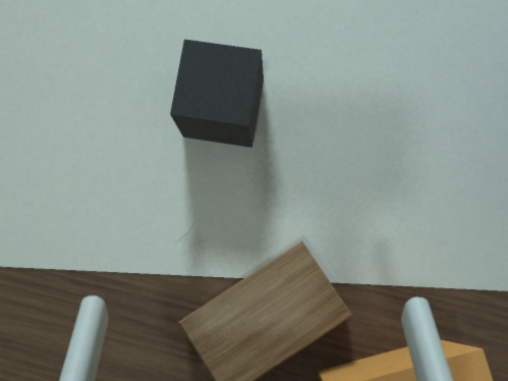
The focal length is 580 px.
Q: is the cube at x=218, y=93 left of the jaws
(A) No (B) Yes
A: (B)
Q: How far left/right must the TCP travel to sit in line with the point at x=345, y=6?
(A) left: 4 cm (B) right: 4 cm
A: (B)
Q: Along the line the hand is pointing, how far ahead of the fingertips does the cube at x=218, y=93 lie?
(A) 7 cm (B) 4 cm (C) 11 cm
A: (C)
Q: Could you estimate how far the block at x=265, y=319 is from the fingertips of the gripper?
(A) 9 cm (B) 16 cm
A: (A)
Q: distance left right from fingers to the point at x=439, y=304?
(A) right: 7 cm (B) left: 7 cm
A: (A)
